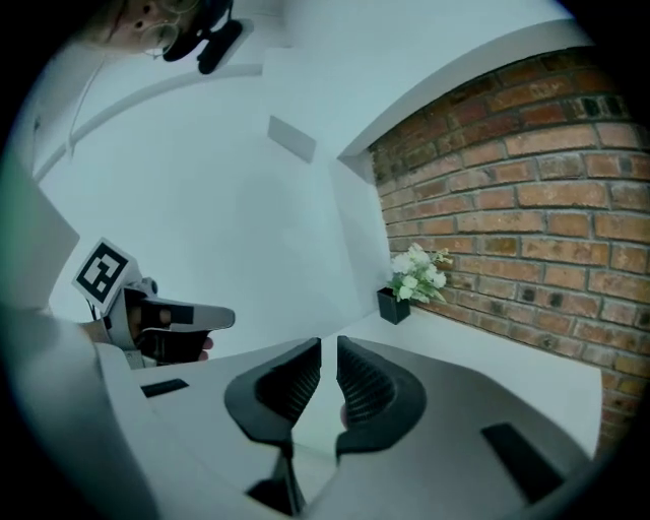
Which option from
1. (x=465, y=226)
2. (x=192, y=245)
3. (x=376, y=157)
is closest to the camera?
(x=465, y=226)

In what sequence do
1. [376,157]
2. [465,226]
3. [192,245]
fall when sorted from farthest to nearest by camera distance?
[376,157] > [192,245] > [465,226]

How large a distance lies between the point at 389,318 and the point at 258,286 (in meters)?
0.556

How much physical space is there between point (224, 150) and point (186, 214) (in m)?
0.325

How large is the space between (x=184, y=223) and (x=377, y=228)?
0.825m

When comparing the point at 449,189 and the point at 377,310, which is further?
the point at 377,310

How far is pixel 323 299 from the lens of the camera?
29.35 inches

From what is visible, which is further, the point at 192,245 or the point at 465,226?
the point at 192,245

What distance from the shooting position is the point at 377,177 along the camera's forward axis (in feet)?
1.992

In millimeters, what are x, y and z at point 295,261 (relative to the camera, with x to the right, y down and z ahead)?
(-140, 4, 680)

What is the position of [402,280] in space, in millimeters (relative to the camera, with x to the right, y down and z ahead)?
(236, 62, 443)

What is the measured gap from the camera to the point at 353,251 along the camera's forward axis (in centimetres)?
62.7

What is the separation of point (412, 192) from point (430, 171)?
0.098m

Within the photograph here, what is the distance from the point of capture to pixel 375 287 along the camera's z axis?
682 millimetres

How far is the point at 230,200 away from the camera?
1.820 ft

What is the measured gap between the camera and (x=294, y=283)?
68.5 centimetres

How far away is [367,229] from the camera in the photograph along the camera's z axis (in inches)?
25.16

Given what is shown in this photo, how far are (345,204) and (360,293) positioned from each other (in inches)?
14.96

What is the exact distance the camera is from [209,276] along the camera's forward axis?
54.4 cm

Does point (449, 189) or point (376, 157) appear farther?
point (376, 157)

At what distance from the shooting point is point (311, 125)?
49.7 cm

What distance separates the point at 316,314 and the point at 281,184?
25.06 inches

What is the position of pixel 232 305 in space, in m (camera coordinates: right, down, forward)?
(-0.404, 0.192, 0.586)
